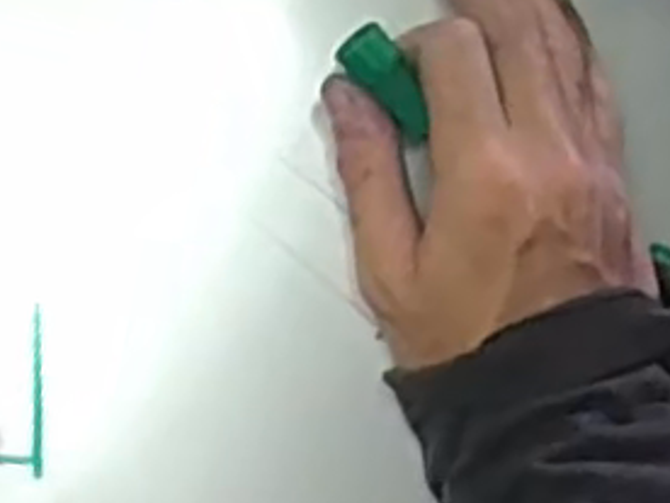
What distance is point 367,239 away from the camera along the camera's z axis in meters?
0.434

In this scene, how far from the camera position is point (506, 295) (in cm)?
41.5

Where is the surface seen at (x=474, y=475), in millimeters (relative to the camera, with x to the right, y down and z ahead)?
(39, 63, 417)

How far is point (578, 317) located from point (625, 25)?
11.5cm

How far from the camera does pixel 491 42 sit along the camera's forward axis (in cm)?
42.8

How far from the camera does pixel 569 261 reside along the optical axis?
16.48 inches

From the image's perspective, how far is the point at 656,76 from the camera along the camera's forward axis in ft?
1.576

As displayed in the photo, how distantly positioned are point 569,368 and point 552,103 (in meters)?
0.077

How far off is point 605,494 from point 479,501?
40mm

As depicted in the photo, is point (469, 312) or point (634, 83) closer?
point (469, 312)

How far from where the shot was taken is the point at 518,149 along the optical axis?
41.6 cm

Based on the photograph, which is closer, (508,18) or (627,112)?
(508,18)

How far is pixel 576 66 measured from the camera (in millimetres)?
440

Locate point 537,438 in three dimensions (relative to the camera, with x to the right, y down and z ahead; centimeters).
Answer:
(5.6, 5.2, 40.9)

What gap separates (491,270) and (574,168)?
0.127ft

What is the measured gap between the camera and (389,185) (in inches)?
16.98

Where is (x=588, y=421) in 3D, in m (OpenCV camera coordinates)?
(0.071, 0.047, 0.411)

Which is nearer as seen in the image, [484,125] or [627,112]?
[484,125]

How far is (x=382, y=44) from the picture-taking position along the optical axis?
0.433 meters

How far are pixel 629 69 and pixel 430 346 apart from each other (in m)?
0.126

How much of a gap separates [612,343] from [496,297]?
3.5 cm
